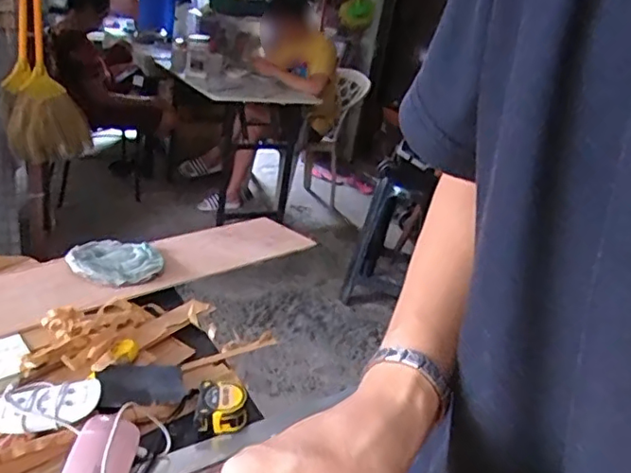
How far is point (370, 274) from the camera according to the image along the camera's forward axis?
2775 millimetres

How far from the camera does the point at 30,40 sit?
206.0cm

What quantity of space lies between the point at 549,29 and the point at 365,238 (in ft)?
7.427

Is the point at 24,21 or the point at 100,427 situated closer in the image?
the point at 100,427

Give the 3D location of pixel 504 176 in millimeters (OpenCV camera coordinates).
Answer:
(88, -28, 279)

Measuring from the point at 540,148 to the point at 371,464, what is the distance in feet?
0.520

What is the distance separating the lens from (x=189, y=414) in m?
0.751

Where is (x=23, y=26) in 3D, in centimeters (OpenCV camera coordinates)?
(-108.1, -77.5, 209.8)

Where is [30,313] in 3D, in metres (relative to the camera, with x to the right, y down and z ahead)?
(-0.432, 0.117, 0.861)

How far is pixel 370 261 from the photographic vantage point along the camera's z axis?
282.3 centimetres

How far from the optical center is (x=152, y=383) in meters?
0.764

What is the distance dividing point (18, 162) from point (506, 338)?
7.575ft

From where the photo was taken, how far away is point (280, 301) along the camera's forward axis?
8.335 feet

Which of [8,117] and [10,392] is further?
[8,117]

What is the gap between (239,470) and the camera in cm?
25.8

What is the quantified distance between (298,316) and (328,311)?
14.6 cm

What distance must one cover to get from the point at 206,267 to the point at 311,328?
52.48 inches

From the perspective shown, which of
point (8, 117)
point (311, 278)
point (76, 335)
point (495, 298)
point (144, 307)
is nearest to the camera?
point (495, 298)

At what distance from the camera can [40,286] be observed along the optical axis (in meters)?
0.960

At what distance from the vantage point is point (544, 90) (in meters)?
0.252

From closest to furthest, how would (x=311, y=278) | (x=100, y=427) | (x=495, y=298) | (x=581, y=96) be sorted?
(x=581, y=96) → (x=495, y=298) → (x=100, y=427) → (x=311, y=278)

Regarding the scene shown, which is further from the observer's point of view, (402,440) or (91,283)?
(91,283)

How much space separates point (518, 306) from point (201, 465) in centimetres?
51.9
